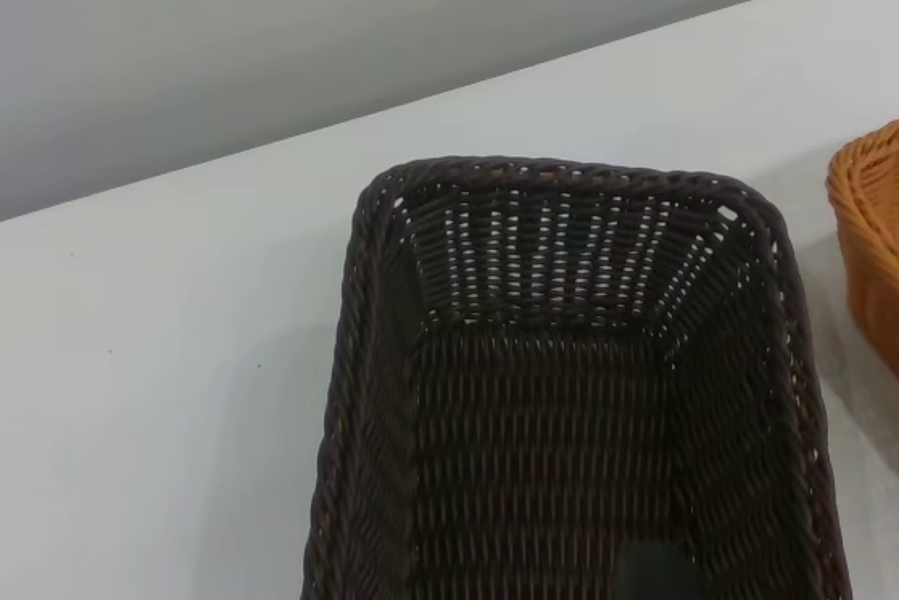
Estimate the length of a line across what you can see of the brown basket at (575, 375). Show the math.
Real size ≈ 21.0 cm
Edge pixels: (319, 463), (827, 463)
Size in the image = 827 - 319 = 508 px
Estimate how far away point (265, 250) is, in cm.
58.9
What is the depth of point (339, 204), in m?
0.608
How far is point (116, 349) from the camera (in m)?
0.551
